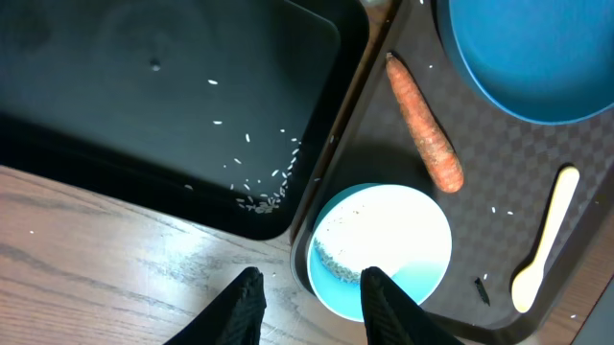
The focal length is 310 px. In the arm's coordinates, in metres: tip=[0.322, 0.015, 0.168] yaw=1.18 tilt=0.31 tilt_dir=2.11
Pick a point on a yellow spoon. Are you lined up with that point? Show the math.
Yellow spoon: pixel (528, 281)
Where the gripper would land: (269, 169)
Offset right in the picture ≈ 0.270 m
Offset up in the picture ≈ -0.127 m
Picture right, in the arm's axes = (cos(yaw), sin(yaw)) = (cos(1.18), sin(1.18)) = (0.381, 0.925)
Picture up, in the arm's axes = (-sin(yaw), cos(yaw)) = (-0.925, 0.381)
Move = offset right × picture right + offset up × picture up = 0.270 × (0.381, 0.925) + (-0.127) × (-0.925, 0.381) = (0.220, 0.201) m
Target = tip + move = (0.322, 0.015) + (0.220, 0.201) = (0.542, 0.216) m
Distance to move = √(0.220² + 0.201²) = 0.298 m
Lined up (within 0.02 m)? 0.298 ≥ 0.02, so no
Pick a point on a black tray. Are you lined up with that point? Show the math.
Black tray: pixel (514, 152)
Where the gripper would land: (269, 169)
Offset right in the picture ≈ 0.234 m
Offset up in the picture ≈ 0.011 m
Picture right, in the arm's axes = (cos(yaw), sin(yaw)) = (cos(1.18), sin(1.18)) = (0.381, 0.925)
Picture up, in the arm's axes = (-sin(yaw), cos(yaw)) = (-0.925, 0.381)
Move = offset right × picture right + offset up × picture up = 0.234 × (0.381, 0.925) + 0.011 × (-0.925, 0.381) = (0.079, 0.221) m
Target = tip + move = (0.322, 0.015) + (0.079, 0.221) = (0.401, 0.236) m
Distance to move = √(0.079² + 0.221²) = 0.235 m
Lined up (within 0.02 m)? 0.235 ≥ 0.02, so no
